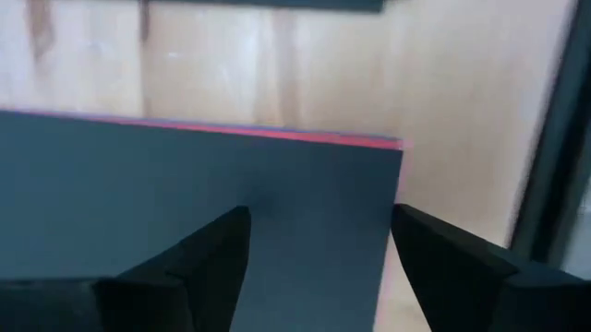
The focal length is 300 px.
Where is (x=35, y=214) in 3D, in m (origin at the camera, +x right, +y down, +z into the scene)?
(-0.114, 0.020, 0.129)

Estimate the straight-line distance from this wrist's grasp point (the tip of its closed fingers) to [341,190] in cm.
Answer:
1.3

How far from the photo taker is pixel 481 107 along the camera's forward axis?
0.334 feet

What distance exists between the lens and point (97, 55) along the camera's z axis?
4.33 inches

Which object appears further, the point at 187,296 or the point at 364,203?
the point at 364,203

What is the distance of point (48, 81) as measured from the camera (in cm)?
11.4

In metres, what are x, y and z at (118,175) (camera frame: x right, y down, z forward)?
(-0.073, 0.003, 0.120)

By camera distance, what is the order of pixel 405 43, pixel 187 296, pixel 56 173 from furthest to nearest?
1. pixel 56 173
2. pixel 405 43
3. pixel 187 296

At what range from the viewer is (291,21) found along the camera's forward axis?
0.10 metres

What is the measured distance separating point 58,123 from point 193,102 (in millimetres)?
57

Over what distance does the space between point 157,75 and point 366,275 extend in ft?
0.36

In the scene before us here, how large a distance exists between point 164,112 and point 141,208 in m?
0.04

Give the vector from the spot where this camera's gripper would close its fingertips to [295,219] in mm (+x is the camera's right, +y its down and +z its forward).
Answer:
(-11, 1, 8)

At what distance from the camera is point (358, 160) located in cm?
11.0

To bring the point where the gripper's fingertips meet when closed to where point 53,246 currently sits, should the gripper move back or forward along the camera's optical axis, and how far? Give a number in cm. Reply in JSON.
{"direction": "forward", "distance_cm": 2.2}

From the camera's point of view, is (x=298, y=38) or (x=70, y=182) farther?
(x=70, y=182)

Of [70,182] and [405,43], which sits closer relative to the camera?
[405,43]

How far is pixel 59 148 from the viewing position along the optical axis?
0.395ft

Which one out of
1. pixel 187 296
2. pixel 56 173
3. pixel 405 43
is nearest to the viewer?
pixel 187 296

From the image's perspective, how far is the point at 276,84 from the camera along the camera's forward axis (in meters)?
0.11

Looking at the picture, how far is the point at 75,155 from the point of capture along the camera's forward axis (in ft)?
0.40

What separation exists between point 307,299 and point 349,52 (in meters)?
0.10

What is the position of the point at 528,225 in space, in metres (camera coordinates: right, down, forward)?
(0.085, 0.021, 0.110)

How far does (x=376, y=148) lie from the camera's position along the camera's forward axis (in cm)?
10.8

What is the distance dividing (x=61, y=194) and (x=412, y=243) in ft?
0.46

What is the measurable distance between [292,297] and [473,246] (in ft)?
0.26

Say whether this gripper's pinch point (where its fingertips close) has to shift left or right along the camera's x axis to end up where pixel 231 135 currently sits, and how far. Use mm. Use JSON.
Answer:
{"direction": "left", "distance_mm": 35}
